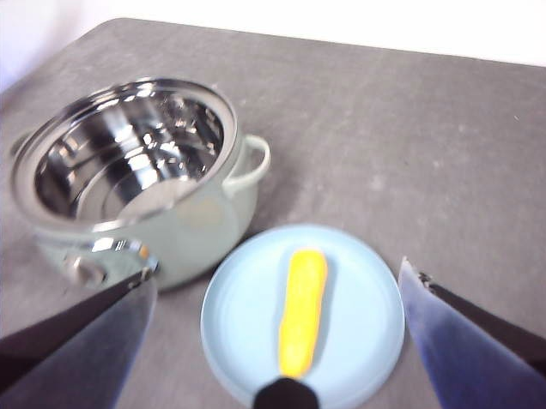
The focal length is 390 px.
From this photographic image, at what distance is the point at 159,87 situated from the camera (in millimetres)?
462

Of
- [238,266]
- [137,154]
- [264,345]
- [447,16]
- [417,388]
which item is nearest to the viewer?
[417,388]

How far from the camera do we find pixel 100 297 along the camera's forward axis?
0.10 meters

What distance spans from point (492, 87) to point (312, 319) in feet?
1.56

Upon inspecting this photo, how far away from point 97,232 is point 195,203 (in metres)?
0.09

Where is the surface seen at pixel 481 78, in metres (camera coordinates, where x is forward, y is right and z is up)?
(0.611, 0.331, 0.201)

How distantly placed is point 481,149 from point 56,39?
935mm

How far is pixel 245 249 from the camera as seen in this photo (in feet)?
1.43

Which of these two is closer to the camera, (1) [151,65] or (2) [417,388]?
(2) [417,388]

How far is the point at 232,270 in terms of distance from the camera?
426mm

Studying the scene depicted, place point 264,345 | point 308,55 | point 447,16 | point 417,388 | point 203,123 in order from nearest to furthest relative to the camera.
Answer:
point 417,388, point 264,345, point 203,123, point 447,16, point 308,55

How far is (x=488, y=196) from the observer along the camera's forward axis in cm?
46.4

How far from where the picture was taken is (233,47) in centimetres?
77.8

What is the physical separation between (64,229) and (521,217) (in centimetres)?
47.6

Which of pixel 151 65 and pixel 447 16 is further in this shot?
pixel 151 65

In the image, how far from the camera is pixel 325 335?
37.9cm

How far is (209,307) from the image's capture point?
401mm

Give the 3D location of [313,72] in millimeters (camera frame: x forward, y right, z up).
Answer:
(686, 72, 235)

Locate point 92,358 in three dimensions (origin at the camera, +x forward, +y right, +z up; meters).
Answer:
(0.089, -0.041, -0.035)

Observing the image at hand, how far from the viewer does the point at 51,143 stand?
427 millimetres

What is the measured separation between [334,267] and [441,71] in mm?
417

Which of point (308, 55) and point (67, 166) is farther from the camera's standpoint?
point (308, 55)

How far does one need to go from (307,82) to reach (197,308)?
43.0 cm
